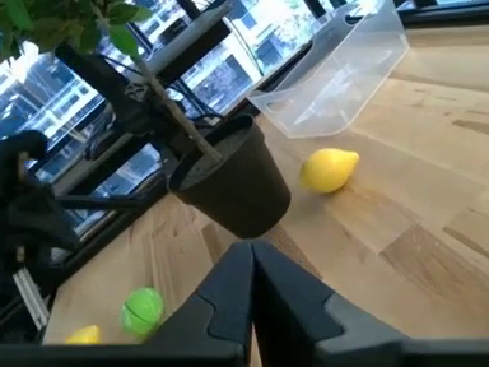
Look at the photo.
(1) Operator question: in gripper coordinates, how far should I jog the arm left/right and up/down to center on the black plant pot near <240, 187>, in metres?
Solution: 0.014m right, 0.094m down
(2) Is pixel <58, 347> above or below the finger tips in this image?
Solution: below
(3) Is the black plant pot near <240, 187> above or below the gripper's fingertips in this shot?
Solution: above
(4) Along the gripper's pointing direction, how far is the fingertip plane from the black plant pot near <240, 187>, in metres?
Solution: 0.300m
